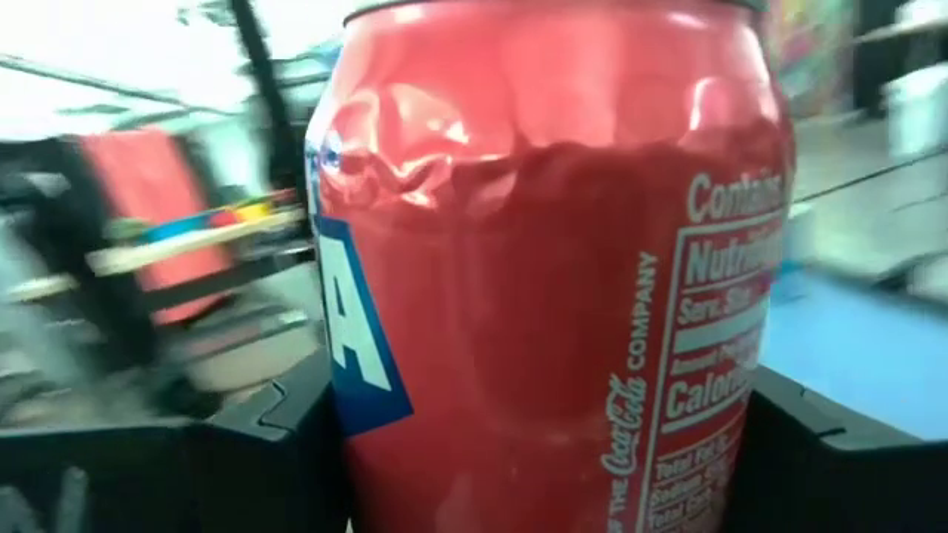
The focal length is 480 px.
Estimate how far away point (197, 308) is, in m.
2.632
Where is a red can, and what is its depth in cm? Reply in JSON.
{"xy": [551, 139], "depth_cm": 5.4}
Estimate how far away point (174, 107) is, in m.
3.334
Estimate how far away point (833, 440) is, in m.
0.060
